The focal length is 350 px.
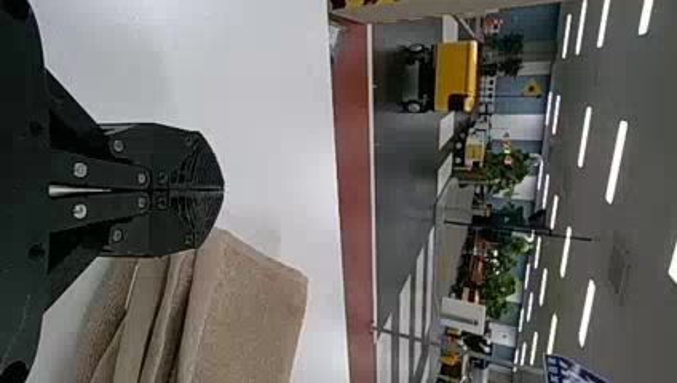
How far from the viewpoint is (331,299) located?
0.571 metres

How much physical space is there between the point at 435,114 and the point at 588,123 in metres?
3.694

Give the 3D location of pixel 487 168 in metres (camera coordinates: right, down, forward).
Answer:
(3.805, -0.556, 8.805)

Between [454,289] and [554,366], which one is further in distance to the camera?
[454,289]

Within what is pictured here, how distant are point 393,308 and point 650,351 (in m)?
2.823

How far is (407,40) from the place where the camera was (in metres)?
4.061

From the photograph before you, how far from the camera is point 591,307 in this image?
19.494 ft

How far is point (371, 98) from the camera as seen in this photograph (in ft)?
10.041

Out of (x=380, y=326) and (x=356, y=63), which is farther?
(x=380, y=326)

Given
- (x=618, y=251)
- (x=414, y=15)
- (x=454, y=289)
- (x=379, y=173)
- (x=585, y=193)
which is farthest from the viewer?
(x=454, y=289)

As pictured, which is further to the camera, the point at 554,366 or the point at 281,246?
the point at 554,366

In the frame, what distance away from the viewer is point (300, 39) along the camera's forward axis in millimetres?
418

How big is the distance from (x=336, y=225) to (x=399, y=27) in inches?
145.20

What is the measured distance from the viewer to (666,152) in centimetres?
382.8

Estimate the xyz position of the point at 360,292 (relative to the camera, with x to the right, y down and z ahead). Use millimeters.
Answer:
(199, 958, 3219)

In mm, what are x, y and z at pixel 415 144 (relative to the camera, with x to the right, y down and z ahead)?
(1088, -644, 4878)

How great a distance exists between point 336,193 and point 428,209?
5.844 metres

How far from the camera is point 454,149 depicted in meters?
8.867

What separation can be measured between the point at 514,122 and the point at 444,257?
8.798m

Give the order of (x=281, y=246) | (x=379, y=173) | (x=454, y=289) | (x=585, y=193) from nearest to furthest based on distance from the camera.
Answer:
(x=281, y=246) → (x=379, y=173) → (x=585, y=193) → (x=454, y=289)

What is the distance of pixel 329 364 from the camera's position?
589 mm

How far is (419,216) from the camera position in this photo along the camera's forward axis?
542.3cm

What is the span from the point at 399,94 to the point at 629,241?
374.7 centimetres
